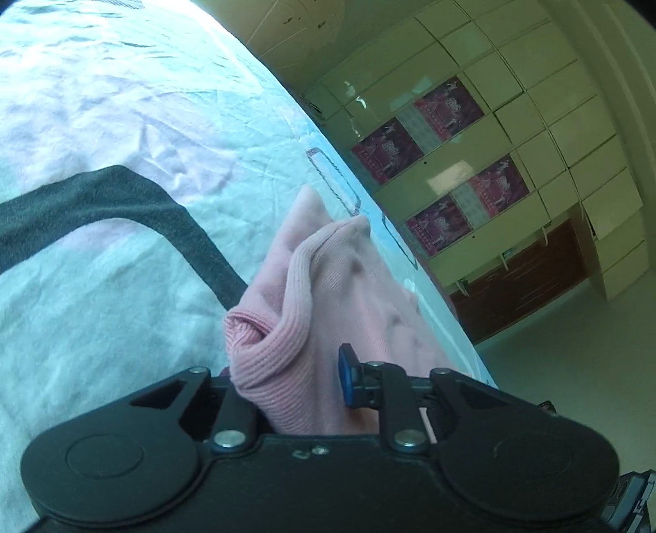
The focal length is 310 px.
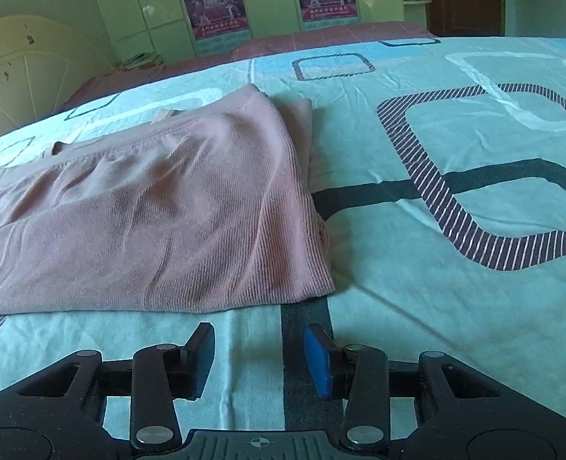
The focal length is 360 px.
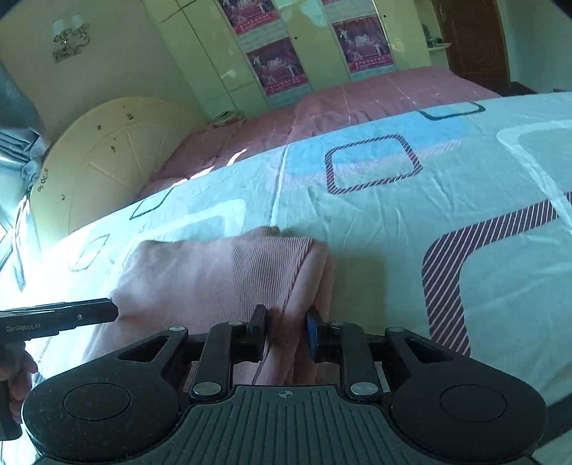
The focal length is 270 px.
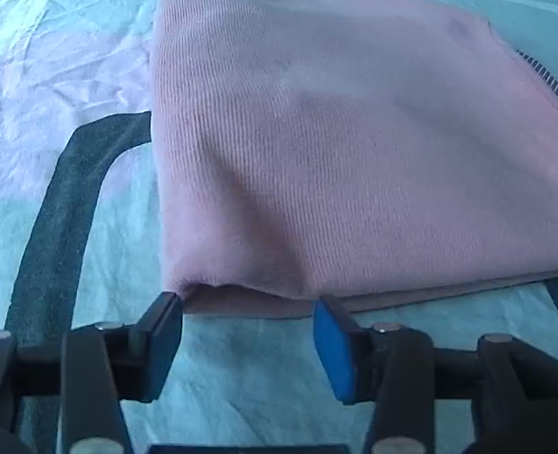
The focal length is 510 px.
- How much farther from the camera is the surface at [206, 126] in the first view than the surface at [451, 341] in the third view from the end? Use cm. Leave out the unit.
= 4.5
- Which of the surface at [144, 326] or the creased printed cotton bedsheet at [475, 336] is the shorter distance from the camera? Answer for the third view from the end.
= creased printed cotton bedsheet at [475, 336]
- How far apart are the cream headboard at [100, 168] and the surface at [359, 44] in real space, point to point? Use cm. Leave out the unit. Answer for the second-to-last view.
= 206.5
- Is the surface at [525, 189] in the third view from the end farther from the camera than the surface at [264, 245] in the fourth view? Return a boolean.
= True
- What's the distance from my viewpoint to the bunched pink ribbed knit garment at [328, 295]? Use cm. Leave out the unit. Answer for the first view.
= 18.3
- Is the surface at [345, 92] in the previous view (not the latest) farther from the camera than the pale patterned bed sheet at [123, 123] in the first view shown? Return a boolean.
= True
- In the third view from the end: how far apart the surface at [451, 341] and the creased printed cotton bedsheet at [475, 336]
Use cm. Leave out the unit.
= 1.3
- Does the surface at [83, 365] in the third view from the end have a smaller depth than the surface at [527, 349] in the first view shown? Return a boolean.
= True
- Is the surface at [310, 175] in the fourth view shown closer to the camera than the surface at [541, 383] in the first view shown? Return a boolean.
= True
